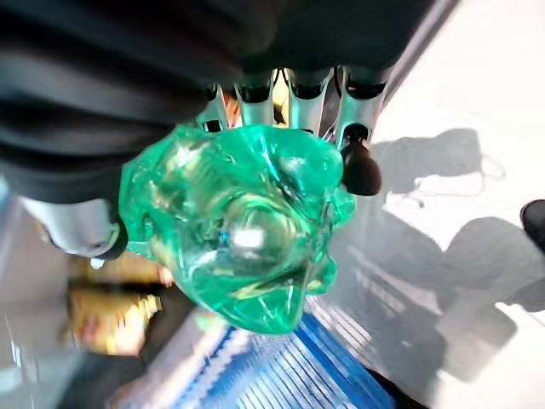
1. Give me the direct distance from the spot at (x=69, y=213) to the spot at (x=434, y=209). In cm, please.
approximately 65.4 centimetres
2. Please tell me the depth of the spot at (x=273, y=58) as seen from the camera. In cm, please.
approximately 7.9 centimetres
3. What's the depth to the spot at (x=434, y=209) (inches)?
approximately 22.6 inches
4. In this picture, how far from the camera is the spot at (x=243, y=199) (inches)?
approximately 3.5 inches
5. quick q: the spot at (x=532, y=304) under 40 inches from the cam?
yes
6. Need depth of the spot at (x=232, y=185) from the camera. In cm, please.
approximately 9.2 centimetres
